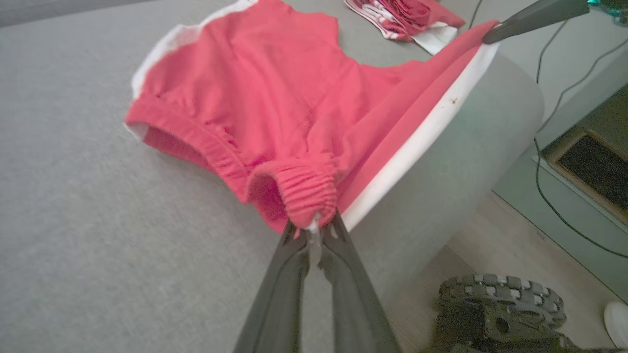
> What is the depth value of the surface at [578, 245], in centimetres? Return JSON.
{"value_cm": 69.9}
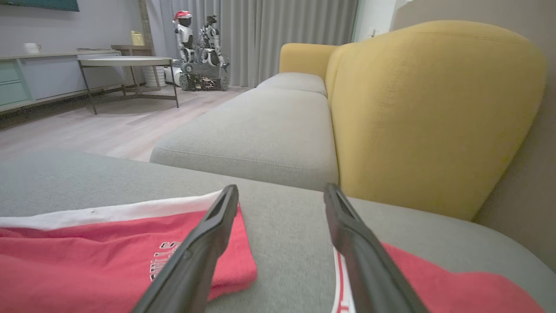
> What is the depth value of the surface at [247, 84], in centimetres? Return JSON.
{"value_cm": 365.5}
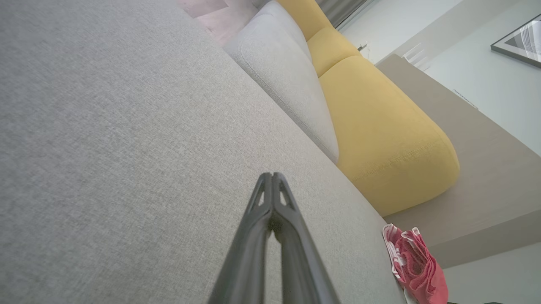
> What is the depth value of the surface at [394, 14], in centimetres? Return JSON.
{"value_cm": 205.5}
